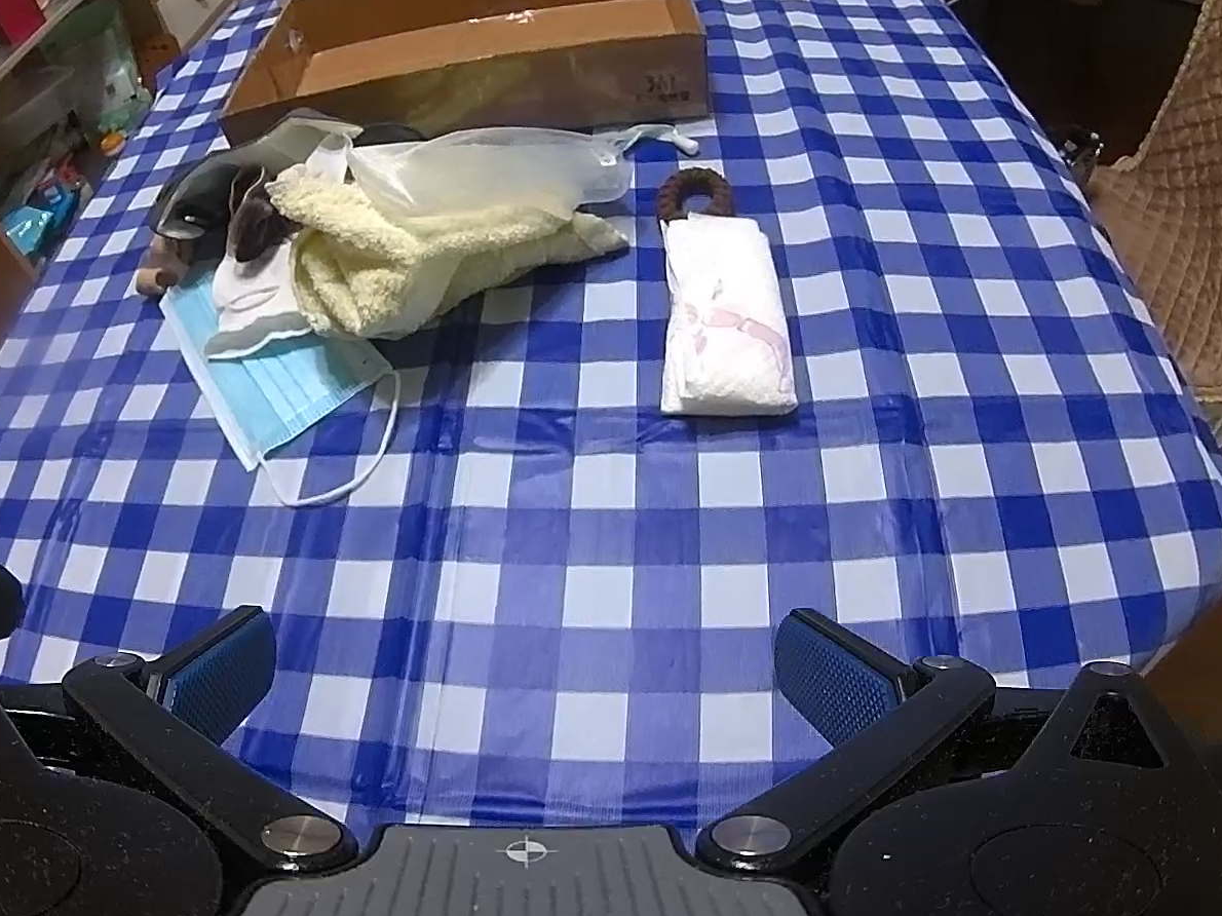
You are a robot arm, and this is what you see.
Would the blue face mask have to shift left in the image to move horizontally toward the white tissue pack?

No

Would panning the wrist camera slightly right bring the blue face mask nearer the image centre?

No

